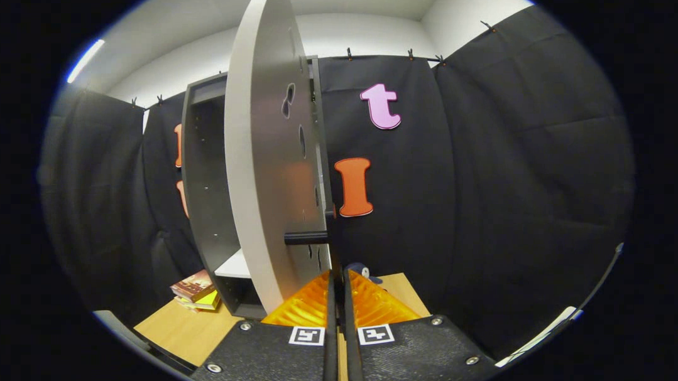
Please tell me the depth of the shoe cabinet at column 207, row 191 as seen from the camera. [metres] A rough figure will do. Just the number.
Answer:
0.51
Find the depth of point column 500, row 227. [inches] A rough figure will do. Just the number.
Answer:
28
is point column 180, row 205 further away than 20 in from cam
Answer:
Yes.
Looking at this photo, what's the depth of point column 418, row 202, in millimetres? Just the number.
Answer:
909
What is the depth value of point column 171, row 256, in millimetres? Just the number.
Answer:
846
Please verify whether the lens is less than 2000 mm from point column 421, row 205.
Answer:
Yes.
